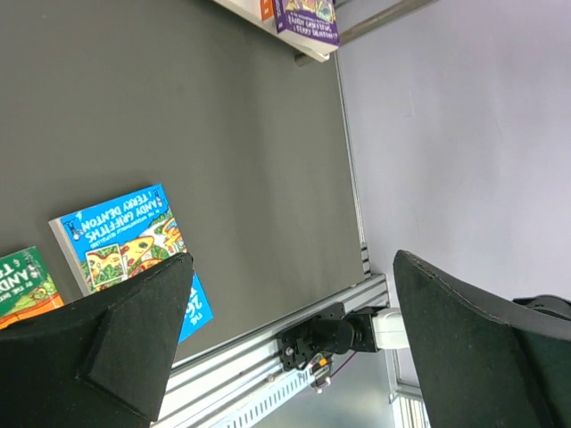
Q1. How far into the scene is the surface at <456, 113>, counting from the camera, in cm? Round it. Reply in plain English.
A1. Depth: 75cm.

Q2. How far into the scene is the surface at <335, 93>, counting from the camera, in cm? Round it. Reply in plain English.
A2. It's about 82cm away.

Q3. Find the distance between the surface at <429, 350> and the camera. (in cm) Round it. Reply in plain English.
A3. Depth: 11cm.

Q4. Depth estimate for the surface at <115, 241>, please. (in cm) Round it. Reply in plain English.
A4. Estimated at 39cm.

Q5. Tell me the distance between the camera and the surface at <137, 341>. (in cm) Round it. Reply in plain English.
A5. Estimated at 10cm.

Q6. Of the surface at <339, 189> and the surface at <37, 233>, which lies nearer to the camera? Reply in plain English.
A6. Pretty sure it's the surface at <37, 233>.

